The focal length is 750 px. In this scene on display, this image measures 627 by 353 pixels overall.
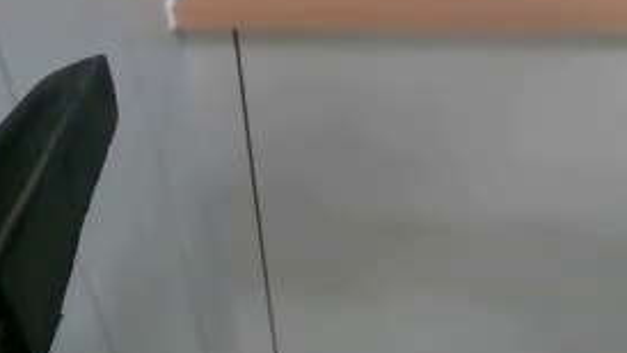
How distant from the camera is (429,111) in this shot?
0.45 metres

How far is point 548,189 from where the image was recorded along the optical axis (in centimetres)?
50.1

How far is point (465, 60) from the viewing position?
42.4cm

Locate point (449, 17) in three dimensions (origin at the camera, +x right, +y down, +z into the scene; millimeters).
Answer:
(75, -87, 399)

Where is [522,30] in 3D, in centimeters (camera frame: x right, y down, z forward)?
(11.6, -8.0, 40.1)

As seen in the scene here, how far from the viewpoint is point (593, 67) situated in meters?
0.42

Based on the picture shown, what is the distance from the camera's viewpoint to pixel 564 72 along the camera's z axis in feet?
1.40

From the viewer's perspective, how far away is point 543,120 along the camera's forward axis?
456 millimetres

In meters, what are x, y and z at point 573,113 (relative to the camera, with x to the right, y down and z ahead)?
(0.160, -0.039, 0.450)

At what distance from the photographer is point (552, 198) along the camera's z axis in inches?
19.95

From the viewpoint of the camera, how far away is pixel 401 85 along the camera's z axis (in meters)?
0.44

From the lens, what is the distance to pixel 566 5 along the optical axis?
0.41m
